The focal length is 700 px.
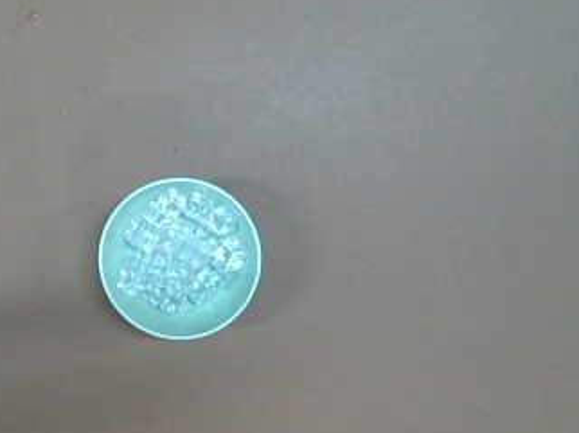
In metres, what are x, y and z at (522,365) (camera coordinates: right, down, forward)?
(0.210, 0.138, 0.656)

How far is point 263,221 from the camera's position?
0.622 m

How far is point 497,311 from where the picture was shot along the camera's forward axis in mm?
650

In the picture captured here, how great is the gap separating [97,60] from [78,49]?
1.9 cm

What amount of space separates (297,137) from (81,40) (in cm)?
20.2

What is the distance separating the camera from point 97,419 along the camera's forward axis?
2.019 feet

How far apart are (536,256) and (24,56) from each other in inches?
18.94

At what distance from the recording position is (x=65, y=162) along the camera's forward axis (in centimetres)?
60.1

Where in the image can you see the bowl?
[119,293]

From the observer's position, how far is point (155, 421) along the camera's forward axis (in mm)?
621

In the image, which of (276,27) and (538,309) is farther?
(538,309)

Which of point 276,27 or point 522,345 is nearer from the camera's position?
point 276,27

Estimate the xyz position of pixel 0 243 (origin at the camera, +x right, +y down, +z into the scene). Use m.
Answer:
(-0.258, 0.023, 0.598)

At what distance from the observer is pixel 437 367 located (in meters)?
0.647

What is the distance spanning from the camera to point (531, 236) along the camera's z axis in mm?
649

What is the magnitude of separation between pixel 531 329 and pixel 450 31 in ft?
0.891

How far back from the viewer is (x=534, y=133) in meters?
0.644
